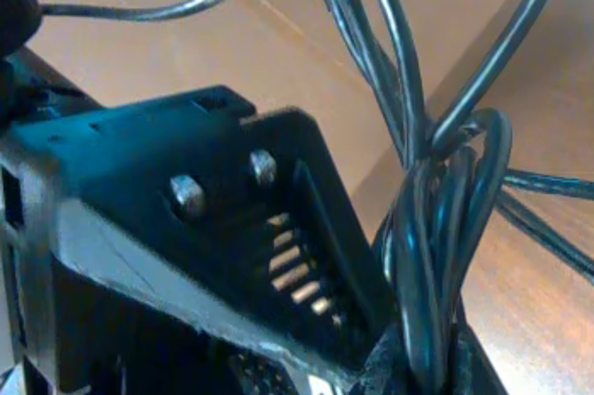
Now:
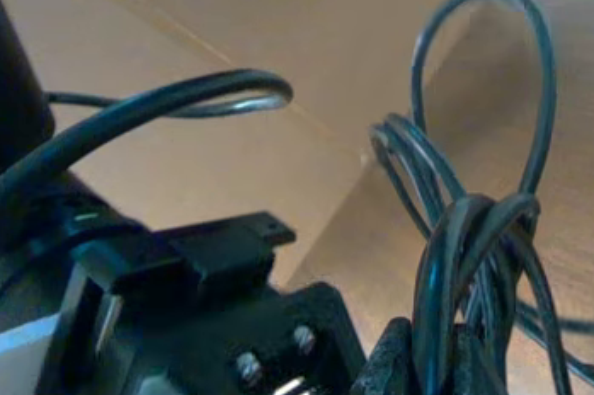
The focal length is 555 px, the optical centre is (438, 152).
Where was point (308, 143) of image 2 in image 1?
[348, 97]
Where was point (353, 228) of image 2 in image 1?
[388, 186]
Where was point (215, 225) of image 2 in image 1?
moved
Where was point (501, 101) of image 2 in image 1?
[550, 64]
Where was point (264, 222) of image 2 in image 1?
moved
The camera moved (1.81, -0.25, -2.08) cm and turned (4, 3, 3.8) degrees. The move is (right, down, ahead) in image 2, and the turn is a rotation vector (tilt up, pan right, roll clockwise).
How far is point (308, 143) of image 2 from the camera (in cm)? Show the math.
Same point in image 1: (348, 97)
Lens distortion: small
Without the rotation = (348, 97) rotated by (-4, -3, -3.8) degrees = (316, 143)
Shift in x = 316 - 308 = 8 px, too small to triangulate
Depth by eye ≈ 101.2 cm
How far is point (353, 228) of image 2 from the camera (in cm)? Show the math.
Same point in image 1: (388, 186)
Lens distortion: small
Without the rotation = (388, 186) rotated by (-4, -3, -3.8) degrees = (362, 230)
Shift in x = 362 - 353 = 9 px, too small to triangulate
Depth by eye ≈ 96.8 cm
